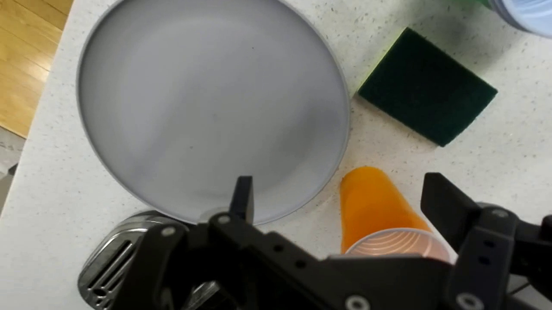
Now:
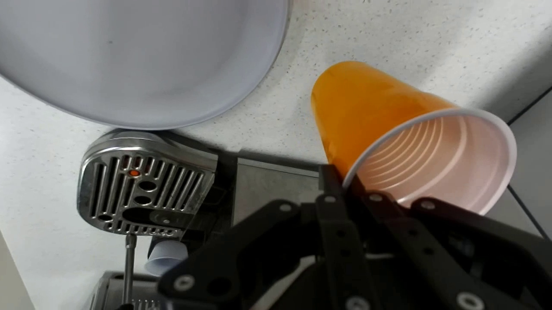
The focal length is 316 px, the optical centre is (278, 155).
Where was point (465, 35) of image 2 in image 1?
hidden
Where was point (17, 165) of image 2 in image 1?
[44, 218]
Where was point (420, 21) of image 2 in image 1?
hidden
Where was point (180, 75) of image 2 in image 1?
[227, 184]
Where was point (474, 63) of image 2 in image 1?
hidden
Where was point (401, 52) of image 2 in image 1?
hidden
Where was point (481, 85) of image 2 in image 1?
hidden
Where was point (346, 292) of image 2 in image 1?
on the gripper
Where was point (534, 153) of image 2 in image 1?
out of view
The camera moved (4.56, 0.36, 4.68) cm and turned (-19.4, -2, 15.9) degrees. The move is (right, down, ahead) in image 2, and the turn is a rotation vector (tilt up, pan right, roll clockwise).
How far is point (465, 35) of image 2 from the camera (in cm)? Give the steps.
Same point in image 1: hidden, so can't triangulate
Estimated depth ≈ 31.3 cm
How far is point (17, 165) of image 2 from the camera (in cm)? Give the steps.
Same point in image 1: (44, 218)
Lens distortion: small
With the camera's turn undone = (44, 218) rotated by (19.4, 2, -15.9) degrees = (80, 168)
Parallax in x = 80 − 17 = 63 px
Pixels from centre = 80 − 278 = -198 px
Depth = (focal length × move right − pixels from centre × move ahead) / parallax = (316 × 4.56 − (-198) × 4.68) / 63 = (1440.96 − (-926.64)) / 63 = 2367.6 / 63 = 37.6 cm
